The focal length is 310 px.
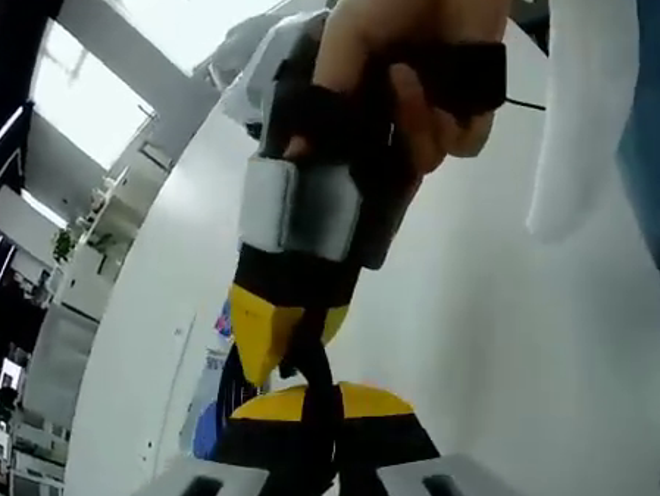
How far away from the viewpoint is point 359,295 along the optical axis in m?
0.298

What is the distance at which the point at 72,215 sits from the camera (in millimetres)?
4200

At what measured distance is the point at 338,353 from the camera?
27.6cm

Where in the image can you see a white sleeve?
[579,75]

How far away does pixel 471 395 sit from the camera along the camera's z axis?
0.631 feet

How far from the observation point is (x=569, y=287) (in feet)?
0.606

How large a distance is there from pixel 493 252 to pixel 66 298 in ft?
10.400

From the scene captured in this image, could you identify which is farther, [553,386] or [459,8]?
[553,386]

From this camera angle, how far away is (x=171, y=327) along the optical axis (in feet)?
1.549

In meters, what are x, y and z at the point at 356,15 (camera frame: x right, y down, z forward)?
(0.011, -0.096, 0.101)

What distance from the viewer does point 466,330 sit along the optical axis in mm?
221

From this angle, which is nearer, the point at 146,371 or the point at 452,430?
the point at 452,430

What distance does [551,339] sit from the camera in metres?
0.176

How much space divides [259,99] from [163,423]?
1.492 ft

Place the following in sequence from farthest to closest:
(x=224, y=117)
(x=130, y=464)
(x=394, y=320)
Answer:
(x=224, y=117)
(x=130, y=464)
(x=394, y=320)

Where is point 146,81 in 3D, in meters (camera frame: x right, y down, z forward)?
(-1.678, -1.531, 2.180)

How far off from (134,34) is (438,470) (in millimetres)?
2994

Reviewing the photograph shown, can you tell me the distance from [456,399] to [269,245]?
18.3cm
